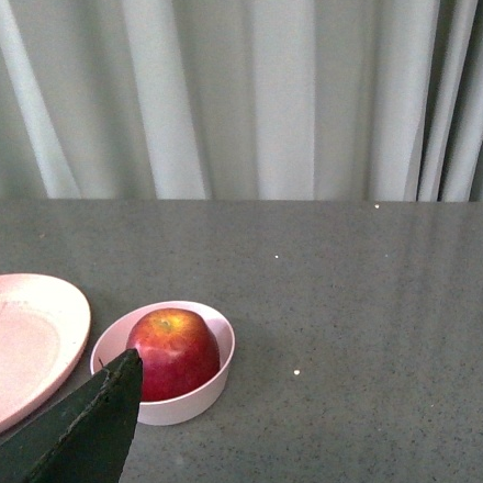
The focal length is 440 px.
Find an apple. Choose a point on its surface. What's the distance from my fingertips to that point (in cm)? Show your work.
Where the fingertips would meet: pixel (321, 361), depth ≈ 10.0 cm
Apple: pixel (175, 345), depth ≈ 34.2 cm
Ahead = object depth - fingertip depth = 34.2 - 10.0 = 24.2 cm
Right of the fingertips ≈ -9.5 cm
Down from the fingertips ≈ 4.2 cm
Straight-line distance = √(ahead² + right² + down²) = √(24.2² + (-9.5)² + 4.2²) = 26.3 cm
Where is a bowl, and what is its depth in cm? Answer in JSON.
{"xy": [175, 411], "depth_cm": 34.6}
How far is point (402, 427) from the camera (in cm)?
35.6
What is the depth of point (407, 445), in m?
0.342
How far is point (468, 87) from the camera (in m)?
0.597
